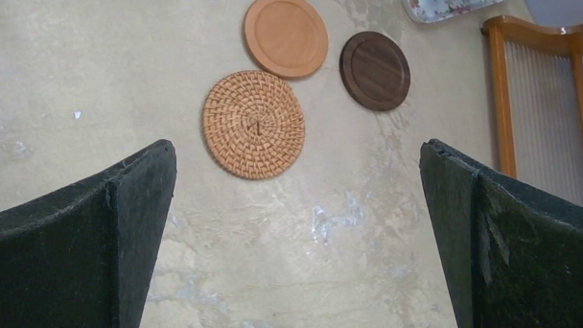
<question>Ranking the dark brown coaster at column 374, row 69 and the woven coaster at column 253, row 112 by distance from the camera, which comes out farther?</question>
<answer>the dark brown coaster</answer>
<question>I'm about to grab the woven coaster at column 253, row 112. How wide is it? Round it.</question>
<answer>about 4 inches</answer>
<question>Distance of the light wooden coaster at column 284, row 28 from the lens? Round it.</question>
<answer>about 16 inches</answer>
